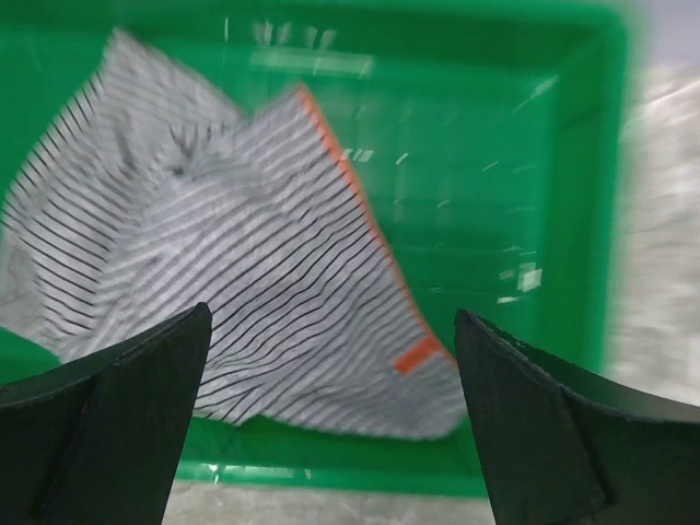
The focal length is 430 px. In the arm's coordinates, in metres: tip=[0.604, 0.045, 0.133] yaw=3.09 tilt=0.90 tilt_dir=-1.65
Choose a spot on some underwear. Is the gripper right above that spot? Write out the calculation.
Underwear: pixel (251, 273)
Where the gripper would land: (333, 300)
Offset right in the image ≈ -0.044 m
Offset up in the image ≈ 0.014 m
Image right, in the arm's axes = (cos(yaw), sin(yaw)) = (cos(3.09), sin(3.09)) = (-0.999, 0.052)
Image up, in the arm's axes = (-sin(yaw), cos(yaw)) = (-0.052, -0.999)
Move = offset right × image right + offset up × image up = -0.044 × (-0.999, 0.052) + 0.014 × (-0.052, -0.999) = (0.043, -0.016) m
New position = tip + move = (0.604, 0.045) + (0.043, -0.016) = (0.647, 0.029) m
Length of the move = √(0.043² + (-0.016)²) = 0.046 m
Lined up (within 0.02 m)? 0.046 ≥ 0.02, so no
